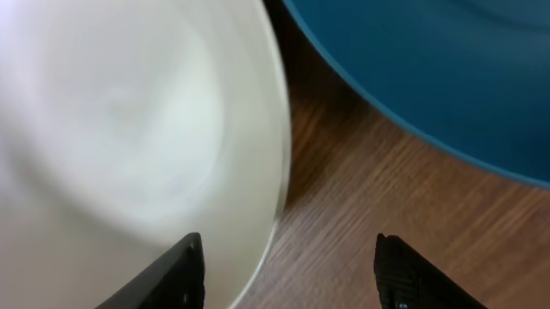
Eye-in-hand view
Prompt: Required end-effector translation to the blue bowl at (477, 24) in meters? Positive means right and down and forward.
Response: [+0.065, -0.050, +0.060]

